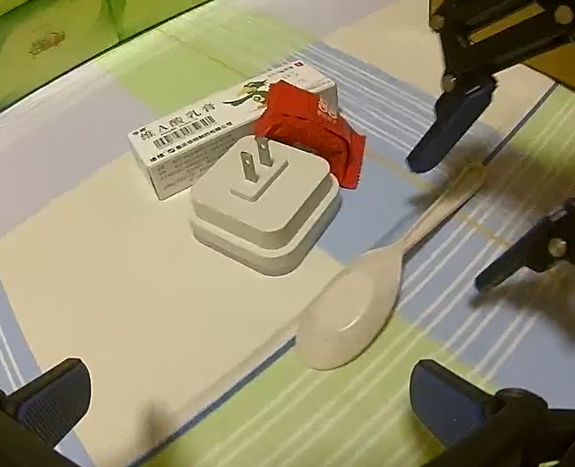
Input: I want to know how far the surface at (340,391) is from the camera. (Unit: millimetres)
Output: 194 mm
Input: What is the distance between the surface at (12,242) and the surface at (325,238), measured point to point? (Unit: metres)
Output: 0.182 m
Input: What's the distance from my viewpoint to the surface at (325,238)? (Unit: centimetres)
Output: 24.6 cm
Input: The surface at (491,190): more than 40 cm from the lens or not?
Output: no
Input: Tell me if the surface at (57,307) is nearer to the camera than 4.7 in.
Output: no
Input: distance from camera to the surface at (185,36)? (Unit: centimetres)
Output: 40.1 cm
